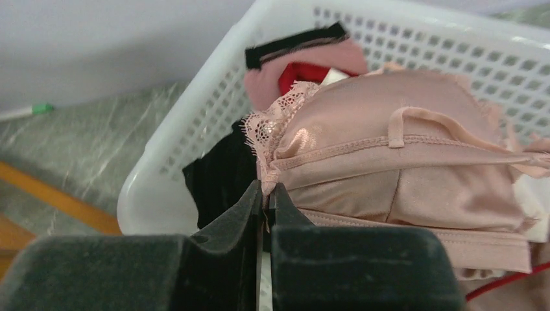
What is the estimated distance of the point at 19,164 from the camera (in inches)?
17.28

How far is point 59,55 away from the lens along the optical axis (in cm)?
37.5

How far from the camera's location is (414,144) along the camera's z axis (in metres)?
0.14

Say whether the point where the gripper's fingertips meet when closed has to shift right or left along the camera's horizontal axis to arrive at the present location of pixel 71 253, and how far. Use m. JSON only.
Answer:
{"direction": "left", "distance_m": 0.018}

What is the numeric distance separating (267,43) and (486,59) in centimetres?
17.4

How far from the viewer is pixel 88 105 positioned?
44.8 cm

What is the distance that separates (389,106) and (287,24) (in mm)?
159

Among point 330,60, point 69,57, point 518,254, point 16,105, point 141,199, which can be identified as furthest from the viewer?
point 16,105

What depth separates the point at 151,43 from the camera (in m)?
0.36

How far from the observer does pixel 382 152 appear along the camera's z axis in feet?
0.45

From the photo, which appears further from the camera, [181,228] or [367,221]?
[181,228]

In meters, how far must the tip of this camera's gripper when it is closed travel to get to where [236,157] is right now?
0.11

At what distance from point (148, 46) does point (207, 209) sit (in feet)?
0.82

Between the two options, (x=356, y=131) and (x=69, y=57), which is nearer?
(x=356, y=131)

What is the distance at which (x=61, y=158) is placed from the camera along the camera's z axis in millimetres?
419

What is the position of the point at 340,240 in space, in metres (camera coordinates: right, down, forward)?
(0.007, 0.010, 0.033)

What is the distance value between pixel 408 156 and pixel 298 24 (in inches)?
7.39

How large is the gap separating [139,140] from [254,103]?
22.1 centimetres

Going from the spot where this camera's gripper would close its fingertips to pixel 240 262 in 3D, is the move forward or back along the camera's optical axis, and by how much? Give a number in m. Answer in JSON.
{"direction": "back", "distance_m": 0.092}

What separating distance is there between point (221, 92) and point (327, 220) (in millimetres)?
165

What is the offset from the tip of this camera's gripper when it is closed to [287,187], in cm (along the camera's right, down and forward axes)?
(1.0, -0.1, 0.1)

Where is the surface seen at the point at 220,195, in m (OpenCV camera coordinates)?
(-0.050, 0.035, 0.236)

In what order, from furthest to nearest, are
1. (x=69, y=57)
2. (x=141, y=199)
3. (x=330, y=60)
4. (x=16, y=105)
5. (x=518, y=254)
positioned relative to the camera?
(x=16, y=105), (x=69, y=57), (x=330, y=60), (x=141, y=199), (x=518, y=254)

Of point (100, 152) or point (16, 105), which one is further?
point (16, 105)

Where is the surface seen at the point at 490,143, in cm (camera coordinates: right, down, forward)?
(10.4, -0.5, 13.8)

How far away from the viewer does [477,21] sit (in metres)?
0.20

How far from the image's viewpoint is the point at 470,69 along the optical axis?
0.22 m
